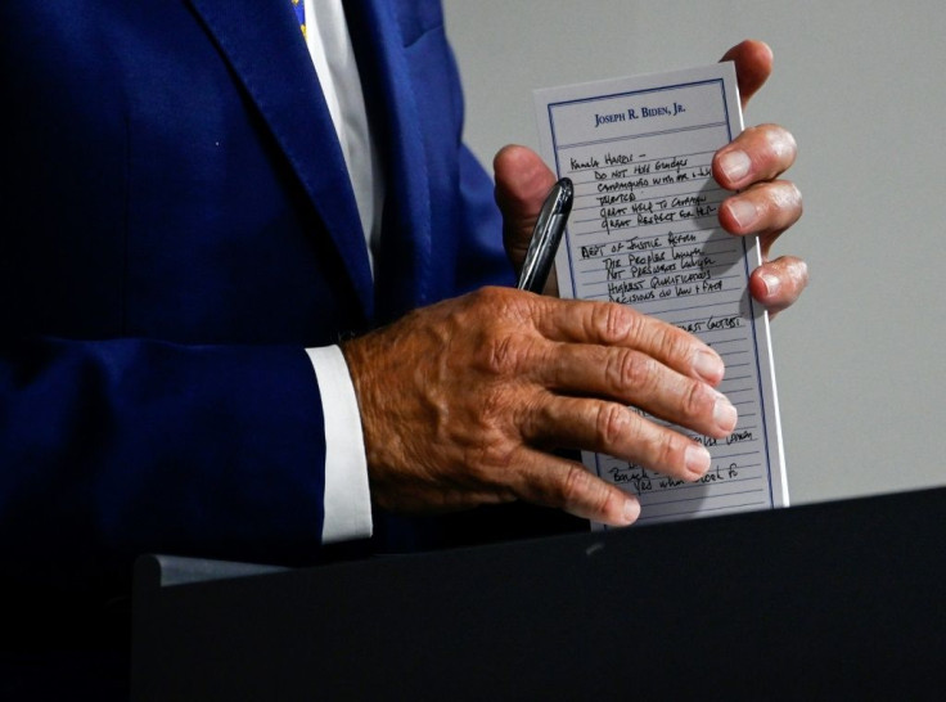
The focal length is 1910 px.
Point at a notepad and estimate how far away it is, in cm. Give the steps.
Position in the image: (670, 264)
Edges: (620, 79), (735, 511)
Apparent span = √((735 - 620)² + (511 - 79)²) = 447 px
Actual span ≈ 19.9 cm
Distance from the camera = focal length · actual span / apparent span = 1910 · 19.9 / 447 = 85.0 cm
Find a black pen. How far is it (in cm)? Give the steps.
Position in the image: (546, 237)
Edges: (527, 289), (567, 178)
Apparent span = √((567 - 527)² + (289 - 178)²) = 118 px
Actual span ≈ 5.3 cm
Distance from the camera = focal length · actual span / apparent span = 1910 · 5.3 / 118 = 85.8 cm
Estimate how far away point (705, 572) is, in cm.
62.4
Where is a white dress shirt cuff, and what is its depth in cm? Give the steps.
Position in the image: (342, 449)
Edges: (332, 346), (350, 539)
Apparent span = √((350 - 332)² + (539 - 346)²) = 194 px
Actual span ≈ 8.4 cm
Distance from the camera = focal length · actual span / apparent span = 1910 · 8.4 / 194 = 82.7 cm
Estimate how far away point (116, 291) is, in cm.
90.8
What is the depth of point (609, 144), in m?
0.84
